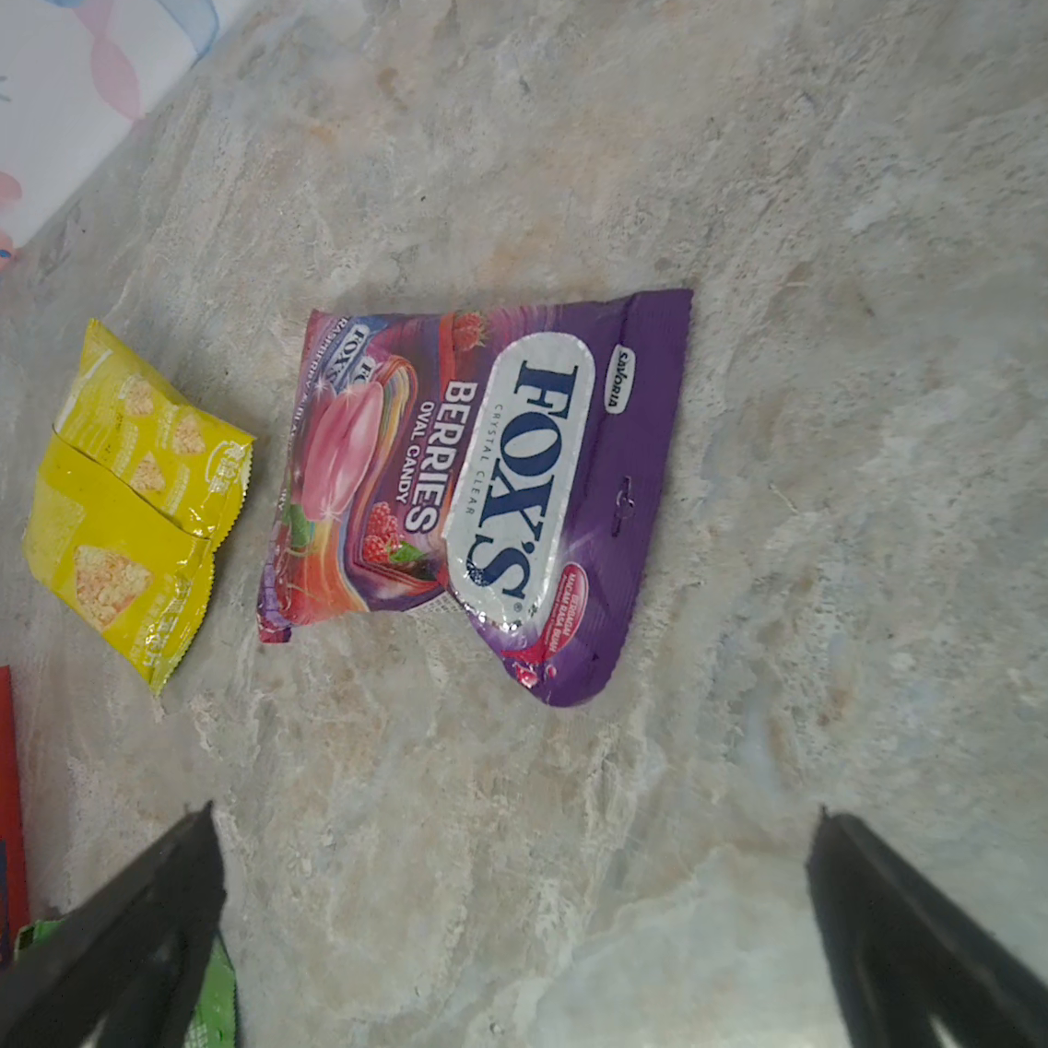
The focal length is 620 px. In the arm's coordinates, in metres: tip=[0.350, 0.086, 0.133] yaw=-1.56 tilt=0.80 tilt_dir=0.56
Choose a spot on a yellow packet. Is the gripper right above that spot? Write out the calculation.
Yellow packet: at (182, 458)
Where the gripper would land: (688, 728)
Gap right in the picture ≈ -0.226 m
Gap up in the picture ≈ 0.104 m
Picture right, in the arm's axes = (cos(yaw), sin(yaw)) = (cos(-1.56), sin(-1.56)) = (0.011, -1.000)
Picture up, in the arm's axes = (-sin(yaw), cos(yaw)) = (1.000, 0.011)
Move = gap right × picture right + gap up × picture up = -0.226 × (0.011, -1.000) + 0.104 × (1.000, 0.011) = (0.102, 0.227) m
Target = tip + move = (0.350, 0.086) + (0.102, 0.227) = (0.452, 0.313) m
Distance to move = √(0.102² + 0.227²) = 0.249 m
Lined up (within 0.02 m)? 0.249 ≥ 0.02, so no
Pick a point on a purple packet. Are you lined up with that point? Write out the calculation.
Purple packet: at (476, 431)
Where the gripper would land: (688, 728)
Gap right in the picture ≈ -0.054 m
Gap up in the picture ≈ 0.090 m
Picture right, in the arm's axes = (cos(yaw), sin(yaw)) = (cos(-1.56), sin(-1.56)) = (0.011, -1.000)
Picture up, in the arm's axes = (-sin(yaw), cos(yaw)) = (1.000, 0.011)
Move = gap right × picture right + gap up × picture up = -0.054 × (0.011, -1.000) + 0.090 × (1.000, 0.011) = (0.089, 0.055) m
Target = tip + move = (0.350, 0.086) + (0.089, 0.055) = (0.439, 0.141) m
Distance to move = √(0.089² + 0.055²) = 0.105 m
Lined up (within 0.02 m)? 0.105 ≥ 0.02, so no
